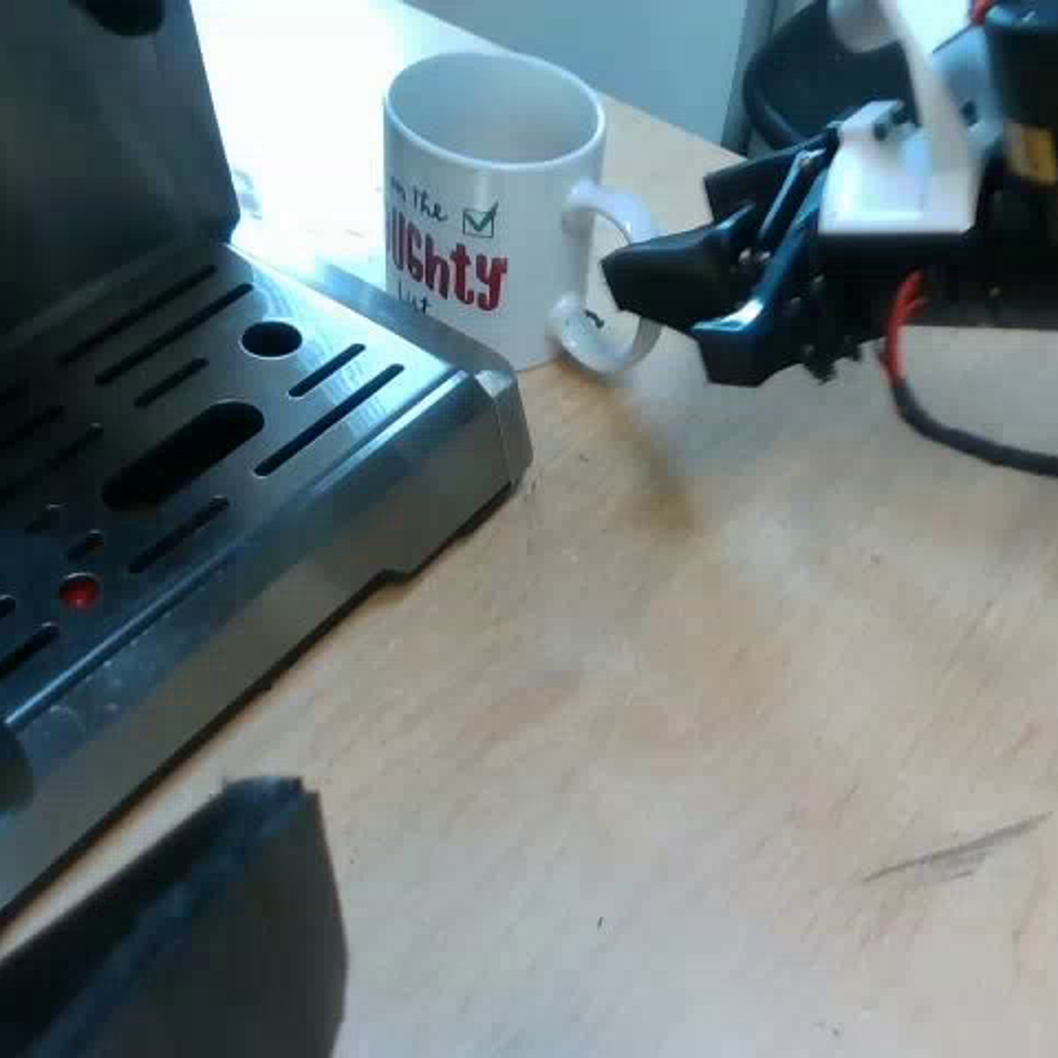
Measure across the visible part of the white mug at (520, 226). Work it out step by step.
Actual size: about 11.8 cm
Edge pixels: (517, 54), (524, 367)
Size in pixels = sqrt((524 - 517)^2 + (367 - 54)^2) = 313 px
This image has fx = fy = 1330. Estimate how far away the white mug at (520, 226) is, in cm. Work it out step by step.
Depth = focal length * actual size / size in pixels = 1330 * 11.8 / 313 = 50.1 cm
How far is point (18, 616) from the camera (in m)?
0.35
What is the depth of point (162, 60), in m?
0.41
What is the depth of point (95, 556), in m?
0.37
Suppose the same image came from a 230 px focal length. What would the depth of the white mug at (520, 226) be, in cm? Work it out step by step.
Depth = focal length * actual size / size in pixels = 230 * 11.8 / 313 = 8.7 cm
